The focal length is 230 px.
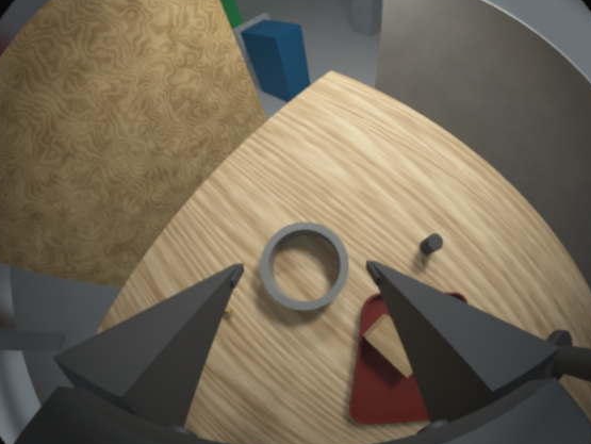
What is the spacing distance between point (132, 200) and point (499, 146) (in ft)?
3.221

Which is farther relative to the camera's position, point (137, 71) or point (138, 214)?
point (138, 214)

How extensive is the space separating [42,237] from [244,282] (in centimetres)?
58.8

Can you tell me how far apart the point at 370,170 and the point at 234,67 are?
513mm

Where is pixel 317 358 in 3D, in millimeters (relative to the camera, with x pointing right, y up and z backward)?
(24, -150, -217)

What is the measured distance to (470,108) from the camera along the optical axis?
368mm

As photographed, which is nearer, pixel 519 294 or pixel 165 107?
pixel 519 294

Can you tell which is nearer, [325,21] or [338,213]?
[338,213]

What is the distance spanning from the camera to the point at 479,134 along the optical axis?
398 mm

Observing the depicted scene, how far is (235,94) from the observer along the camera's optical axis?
1.932 ft

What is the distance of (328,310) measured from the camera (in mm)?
233

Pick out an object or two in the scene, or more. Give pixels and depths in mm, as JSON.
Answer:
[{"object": "block", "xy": [389, 343], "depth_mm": 190}, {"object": "cap", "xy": [431, 244], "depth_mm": 209}]

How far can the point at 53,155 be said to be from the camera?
0.880 ft

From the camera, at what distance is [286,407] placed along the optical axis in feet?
0.661

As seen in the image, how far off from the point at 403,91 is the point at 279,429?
739mm

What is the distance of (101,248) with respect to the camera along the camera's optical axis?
51.0cm

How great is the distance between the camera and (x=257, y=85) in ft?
4.961

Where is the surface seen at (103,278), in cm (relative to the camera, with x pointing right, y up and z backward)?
(-66.1, -18.8, -56.5)
